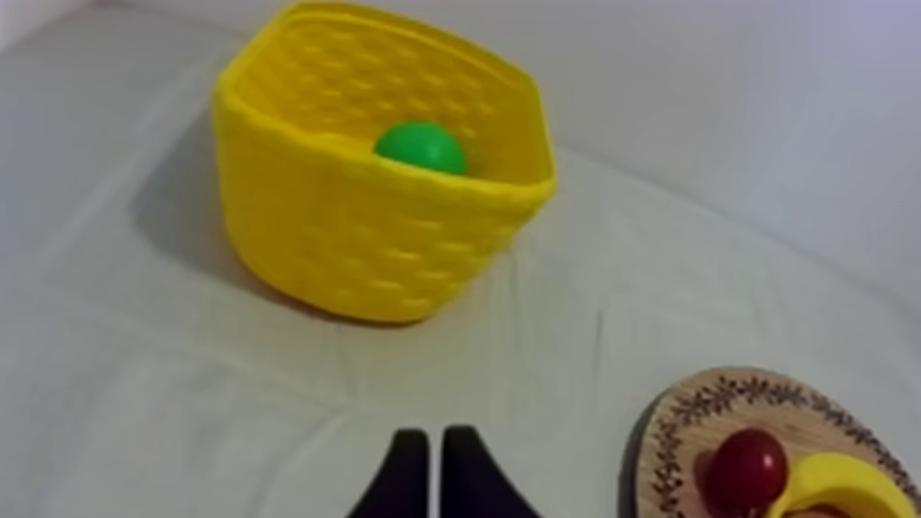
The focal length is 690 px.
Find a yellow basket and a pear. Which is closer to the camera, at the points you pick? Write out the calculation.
Yellow basket: at (363, 236), depth ≈ 35.2 cm
Pear: at (423, 145), depth ≈ 45.5 cm
Depths: 35.2 < 45.5
Closer to the camera: yellow basket
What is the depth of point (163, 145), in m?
0.47
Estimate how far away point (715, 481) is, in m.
0.38
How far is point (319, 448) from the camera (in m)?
0.34
